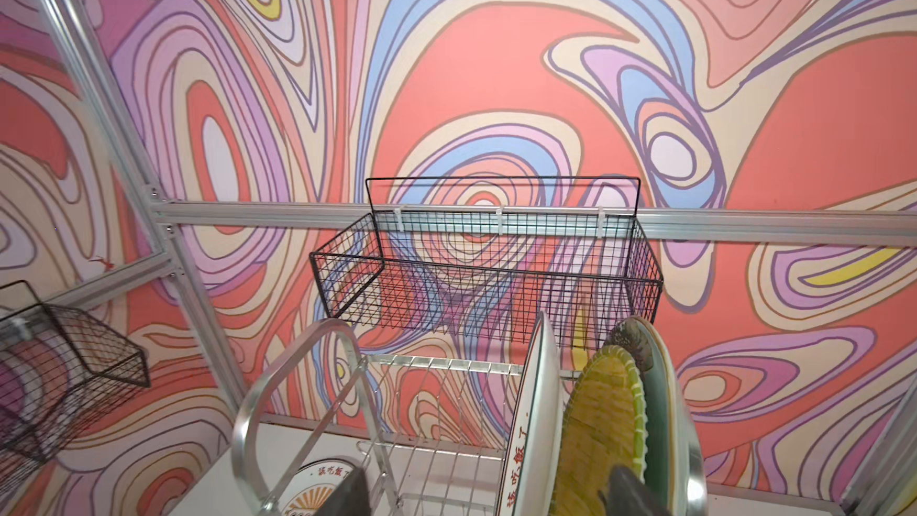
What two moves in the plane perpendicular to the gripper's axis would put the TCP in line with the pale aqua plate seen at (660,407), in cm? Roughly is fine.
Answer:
10 centimeters to the right; 6 centimeters down
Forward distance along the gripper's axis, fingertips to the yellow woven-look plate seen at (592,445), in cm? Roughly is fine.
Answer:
15 centimeters
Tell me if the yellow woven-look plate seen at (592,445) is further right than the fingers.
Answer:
yes
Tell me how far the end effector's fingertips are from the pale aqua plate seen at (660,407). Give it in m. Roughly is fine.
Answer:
0.14 meters
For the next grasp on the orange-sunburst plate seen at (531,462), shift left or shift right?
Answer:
right
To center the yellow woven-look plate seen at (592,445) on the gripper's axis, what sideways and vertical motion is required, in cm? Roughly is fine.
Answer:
10 centimeters to the right; 16 centimeters down
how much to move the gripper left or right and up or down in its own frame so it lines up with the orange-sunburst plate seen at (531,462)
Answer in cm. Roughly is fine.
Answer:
3 centimeters to the right; 8 centimeters down
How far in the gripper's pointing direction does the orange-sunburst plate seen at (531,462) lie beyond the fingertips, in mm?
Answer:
71 millimeters
